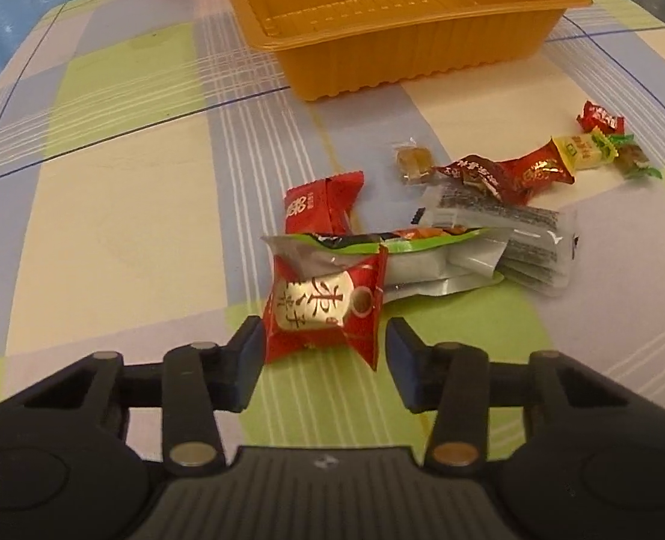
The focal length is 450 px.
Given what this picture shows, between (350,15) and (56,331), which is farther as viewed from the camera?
(350,15)

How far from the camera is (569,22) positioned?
36.2cm

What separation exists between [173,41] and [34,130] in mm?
168

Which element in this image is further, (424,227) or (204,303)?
(204,303)

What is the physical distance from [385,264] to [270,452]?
0.137 meters

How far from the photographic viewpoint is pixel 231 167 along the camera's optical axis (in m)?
0.284

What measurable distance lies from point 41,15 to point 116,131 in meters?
0.546

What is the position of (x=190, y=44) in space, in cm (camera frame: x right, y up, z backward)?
(-13.9, 21.7, -38.2)

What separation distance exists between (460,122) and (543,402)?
0.255 metres

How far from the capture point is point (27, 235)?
10.48 inches

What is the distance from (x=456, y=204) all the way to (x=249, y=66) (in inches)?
8.97

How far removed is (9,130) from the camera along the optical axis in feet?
1.116

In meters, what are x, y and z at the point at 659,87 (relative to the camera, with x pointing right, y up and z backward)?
(0.303, 0.156, -0.304)

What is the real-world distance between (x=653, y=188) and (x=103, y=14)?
64.1 centimetres

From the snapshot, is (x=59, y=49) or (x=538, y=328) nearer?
(x=538, y=328)

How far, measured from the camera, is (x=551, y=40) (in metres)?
0.347

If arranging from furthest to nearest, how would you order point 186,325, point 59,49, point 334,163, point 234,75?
1. point 59,49
2. point 234,75
3. point 334,163
4. point 186,325

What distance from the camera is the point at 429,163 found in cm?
25.7

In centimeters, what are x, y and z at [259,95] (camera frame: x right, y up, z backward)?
(-5.7, 13.5, -32.6)

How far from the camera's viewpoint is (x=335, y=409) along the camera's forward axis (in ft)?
0.643

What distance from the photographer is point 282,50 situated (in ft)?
0.780

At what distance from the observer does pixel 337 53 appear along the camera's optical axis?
26.6 cm

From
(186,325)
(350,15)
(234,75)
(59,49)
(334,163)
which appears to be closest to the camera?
(186,325)
